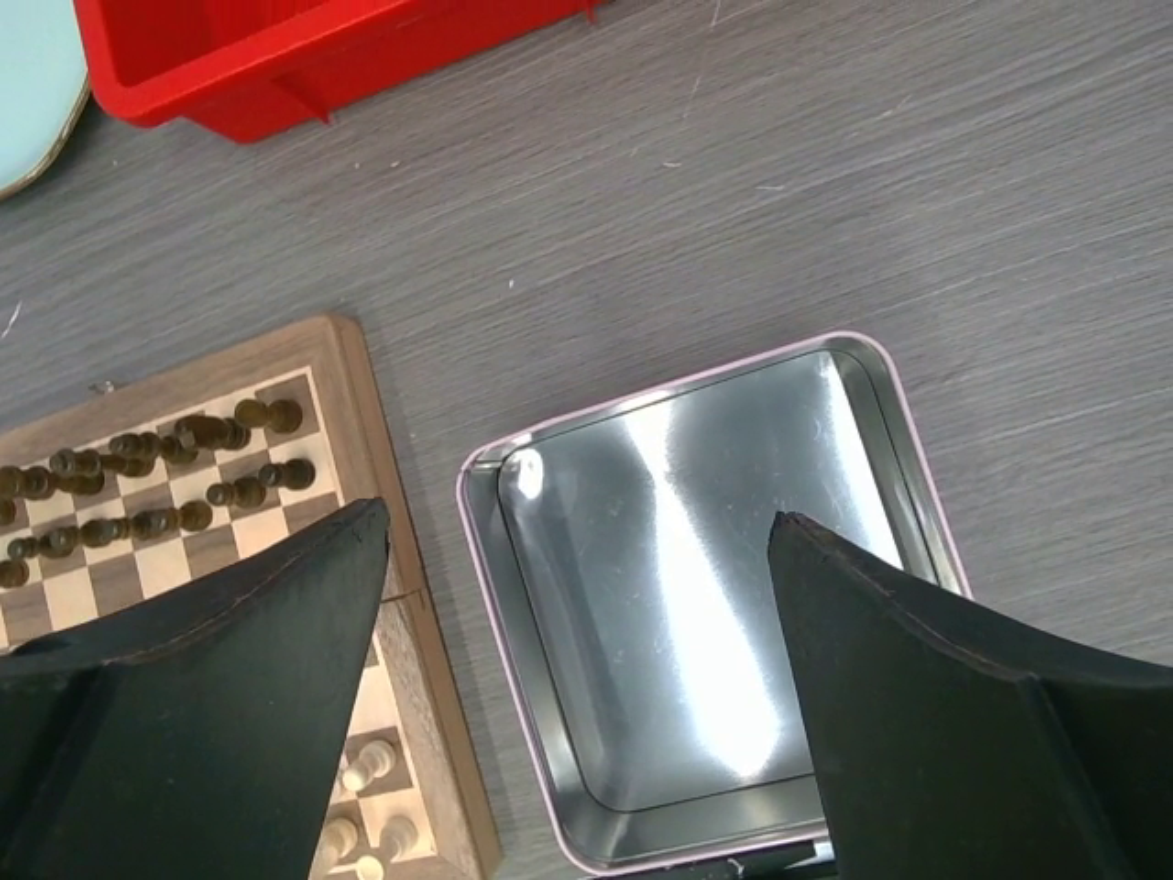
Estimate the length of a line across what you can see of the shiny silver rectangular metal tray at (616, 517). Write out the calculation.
True size ≈ 19.7 cm
Edge pixels: (662, 387), (800, 839)
Size in the image = sqrt((800 - 662)^2 + (839 - 387)^2) = 473 px
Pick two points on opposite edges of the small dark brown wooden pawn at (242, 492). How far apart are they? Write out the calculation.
True size ≈ 2.8 cm
Edge pixels: (208, 492), (266, 492)
Size in the image = 266 - 208 = 58 px
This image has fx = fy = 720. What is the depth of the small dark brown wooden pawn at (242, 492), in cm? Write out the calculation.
Depth = focal length * true size / size in the image = 720 * 2.8 / 58 = 34.8 cm
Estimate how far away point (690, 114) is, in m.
0.339
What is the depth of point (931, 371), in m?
0.314
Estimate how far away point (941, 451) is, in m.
0.313
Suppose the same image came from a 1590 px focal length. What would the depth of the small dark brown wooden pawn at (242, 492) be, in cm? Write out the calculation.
Depth = focal length * true size / size in the image = 1590 * 2.8 / 58 = 76.8 cm
